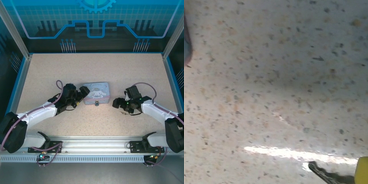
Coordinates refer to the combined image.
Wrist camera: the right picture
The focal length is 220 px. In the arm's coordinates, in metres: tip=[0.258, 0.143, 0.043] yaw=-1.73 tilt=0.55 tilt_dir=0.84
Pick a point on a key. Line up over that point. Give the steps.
Key: pixel (335, 182)
Where the gripper would land: (291, 137)
Gap right in the picture ≈ 0.025 m
Gap up in the picture ≈ -0.021 m
Picture right, in the arm's axes = (cos(yaw), sin(yaw)) = (cos(-1.73), sin(-1.73)) = (-0.159, -0.987)
Picture up, in the arm's axes = (-sin(yaw), cos(yaw)) = (0.987, -0.159)
Move = gap right · picture right + gap up · picture up = 0.025 · (-0.159, -0.987) + (-0.021) · (0.987, -0.159) = (-0.025, -0.021) m
New position = tip + move = (0.258, 0.143) + (-0.025, -0.021) = (0.233, 0.122) m
Distance to move = √((-0.025)² + (-0.021)²) = 0.033 m
Lined up before the move (within 0.02 m)? 0.033 ≥ 0.02, so no
